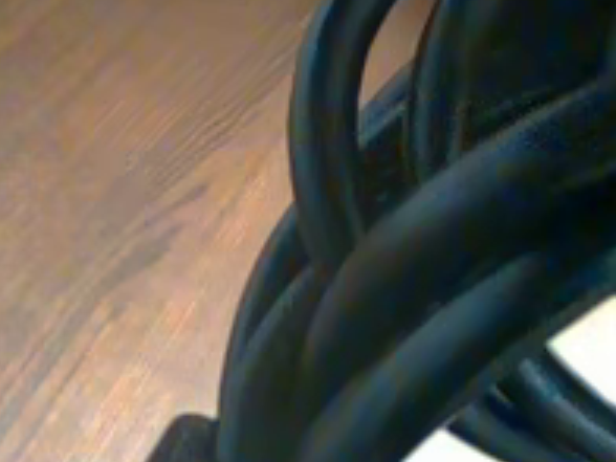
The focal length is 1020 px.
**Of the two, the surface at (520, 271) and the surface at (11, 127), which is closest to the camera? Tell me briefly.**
Closer: the surface at (520, 271)

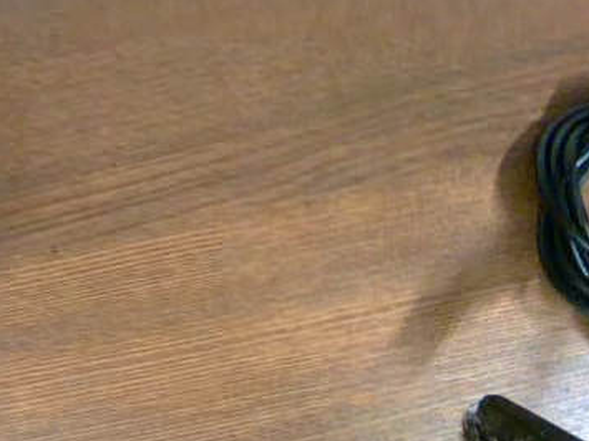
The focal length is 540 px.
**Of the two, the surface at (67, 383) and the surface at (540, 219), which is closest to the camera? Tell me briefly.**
Closer: the surface at (67, 383)

